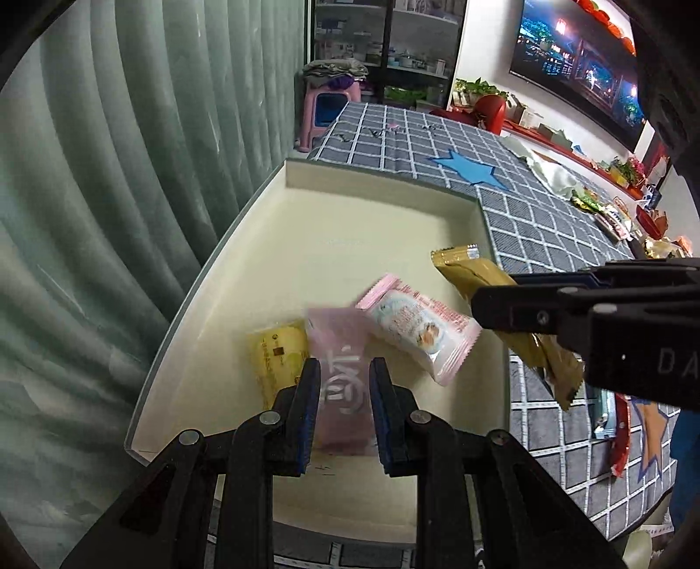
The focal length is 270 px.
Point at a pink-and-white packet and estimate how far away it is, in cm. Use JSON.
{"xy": [416, 324], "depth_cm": 16.2}
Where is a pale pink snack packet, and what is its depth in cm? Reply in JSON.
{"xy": [341, 385], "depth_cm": 13.9}
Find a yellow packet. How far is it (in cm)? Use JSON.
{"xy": [280, 359], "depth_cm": 15.0}
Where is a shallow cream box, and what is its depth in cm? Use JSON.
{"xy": [350, 228], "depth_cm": 24.0}
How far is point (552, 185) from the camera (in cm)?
35.3
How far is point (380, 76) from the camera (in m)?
1.275
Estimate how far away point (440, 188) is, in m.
0.242
